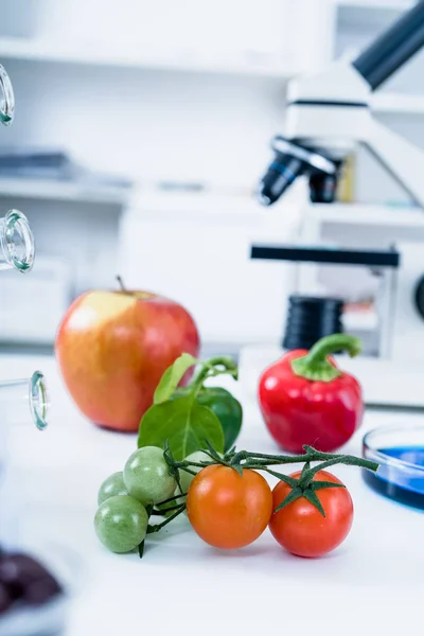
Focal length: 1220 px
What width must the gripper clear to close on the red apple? 78 millimetres
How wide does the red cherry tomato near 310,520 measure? 35 millimetres
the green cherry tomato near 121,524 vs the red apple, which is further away the red apple
